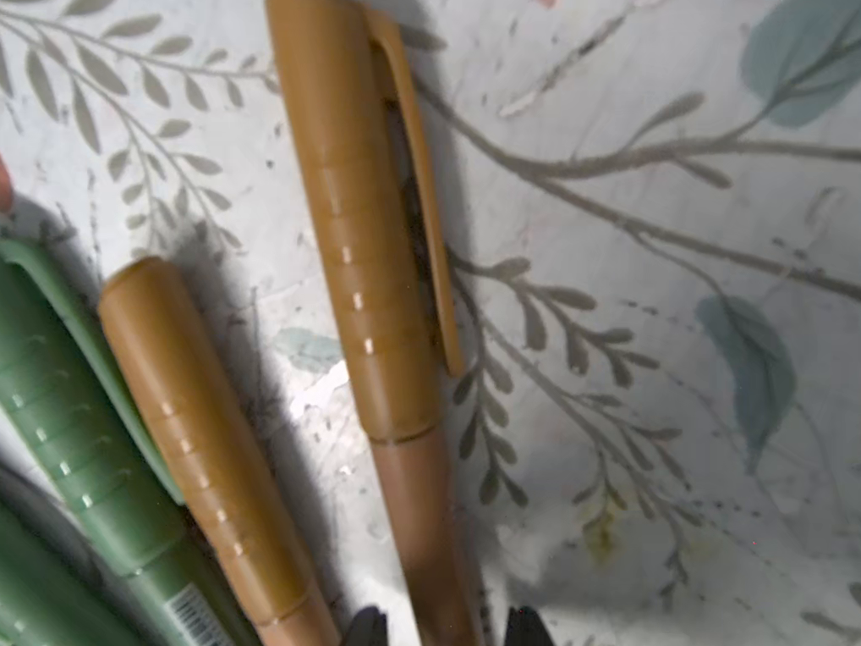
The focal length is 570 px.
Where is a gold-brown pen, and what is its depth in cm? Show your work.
Position in the image: (155, 329)
Edges: (185, 502), (267, 464)
Size in the image = √((267 − 185)² + (502 − 464)²) = 90 px
Actual size ≈ 1.4 cm
Distance = focal length × actual size ÷ size in the image = 570 × 1.4 ÷ 90 = 8.9 cm
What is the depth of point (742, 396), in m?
0.087
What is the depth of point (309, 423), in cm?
9.8
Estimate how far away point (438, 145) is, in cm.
8.3
